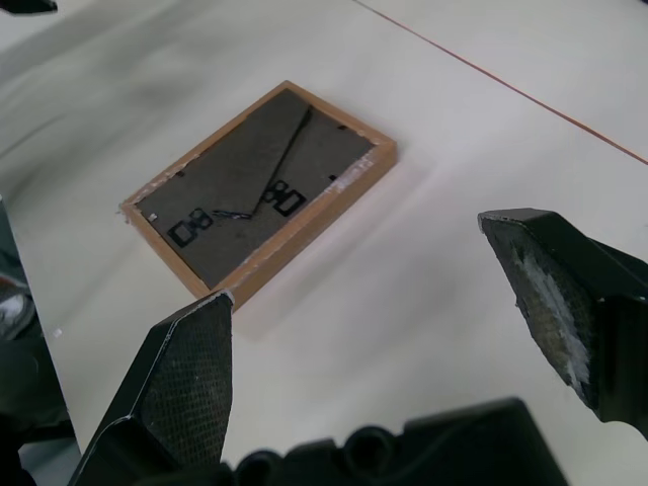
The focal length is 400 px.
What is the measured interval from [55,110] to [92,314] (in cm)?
22.6

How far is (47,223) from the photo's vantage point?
30.1 cm

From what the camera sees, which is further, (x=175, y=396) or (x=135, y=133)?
(x=135, y=133)

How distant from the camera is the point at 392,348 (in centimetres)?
20.7

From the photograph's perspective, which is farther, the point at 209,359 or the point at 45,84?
the point at 45,84

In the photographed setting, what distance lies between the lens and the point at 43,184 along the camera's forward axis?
0.324 metres

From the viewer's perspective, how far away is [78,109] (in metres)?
0.365

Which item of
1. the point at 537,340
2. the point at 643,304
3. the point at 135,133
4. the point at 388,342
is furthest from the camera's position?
the point at 135,133

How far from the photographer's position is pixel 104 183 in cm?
31.3

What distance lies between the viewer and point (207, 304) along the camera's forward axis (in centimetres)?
9.4

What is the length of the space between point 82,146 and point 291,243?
0.757ft

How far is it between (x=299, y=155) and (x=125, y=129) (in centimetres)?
18.2

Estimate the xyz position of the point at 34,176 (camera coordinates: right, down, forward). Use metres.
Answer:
(-0.238, -0.056, 0.332)

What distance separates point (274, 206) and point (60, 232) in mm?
174

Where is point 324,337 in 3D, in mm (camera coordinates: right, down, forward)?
(3, 50, 210)

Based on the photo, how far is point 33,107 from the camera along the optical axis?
0.380 meters

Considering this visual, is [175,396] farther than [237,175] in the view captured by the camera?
No

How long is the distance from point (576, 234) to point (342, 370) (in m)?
0.150

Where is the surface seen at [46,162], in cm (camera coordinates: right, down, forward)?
(-23.2, -6.8, 33.6)

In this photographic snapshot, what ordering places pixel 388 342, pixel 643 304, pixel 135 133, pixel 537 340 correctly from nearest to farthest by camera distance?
pixel 643 304 → pixel 537 340 → pixel 388 342 → pixel 135 133

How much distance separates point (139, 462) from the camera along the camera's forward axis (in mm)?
62

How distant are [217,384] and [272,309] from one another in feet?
0.435

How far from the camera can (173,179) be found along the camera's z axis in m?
0.267
